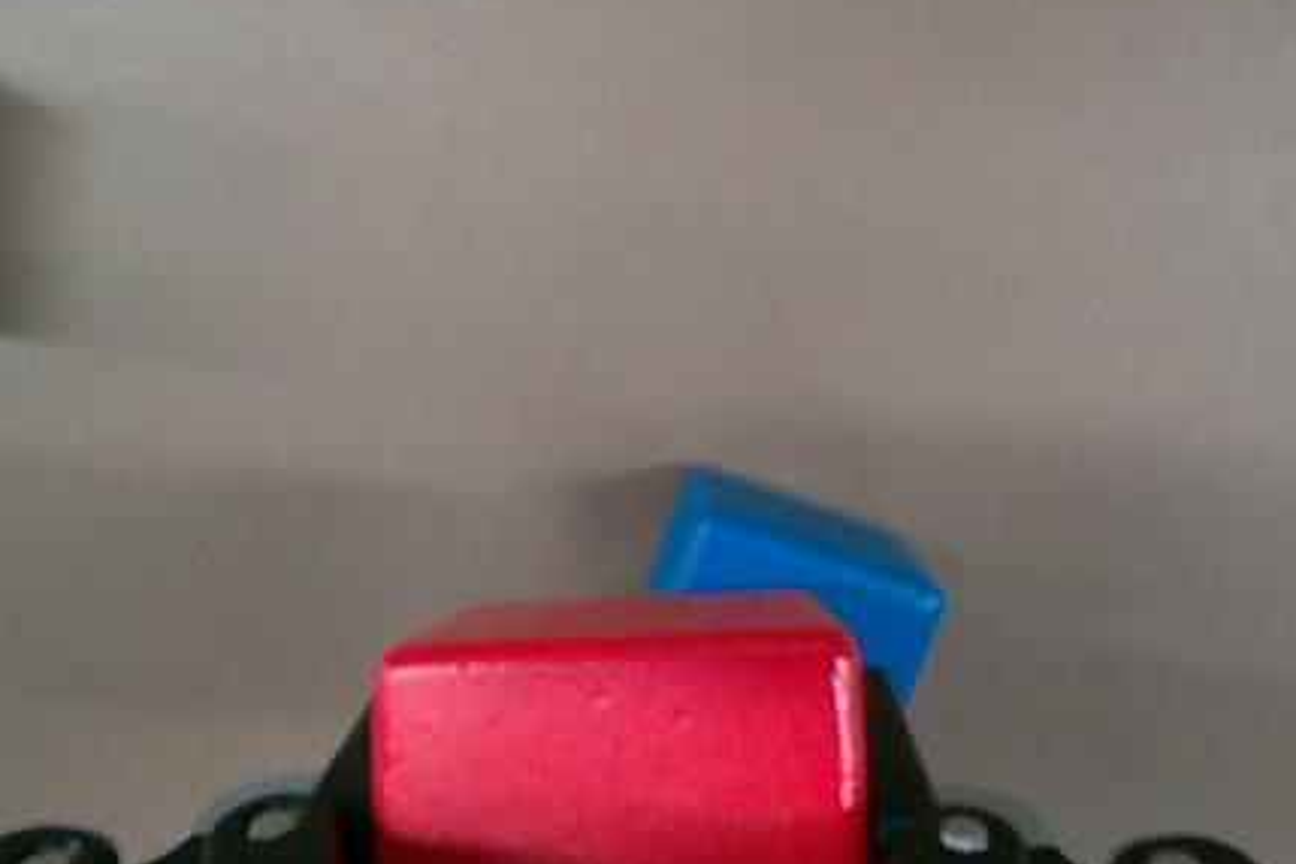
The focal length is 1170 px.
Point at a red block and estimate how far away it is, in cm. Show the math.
Position in the image: (614, 783)
Endpoints: (370, 809), (868, 809)
Apparent span = 868 - 370 = 498 px
True span ≈ 5.3 cm
Distance = focal length · true span / apparent span = 1170 · 5.3 / 498 = 12.5 cm
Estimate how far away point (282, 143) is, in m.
0.257
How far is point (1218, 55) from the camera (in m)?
0.267
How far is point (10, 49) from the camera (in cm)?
25.2
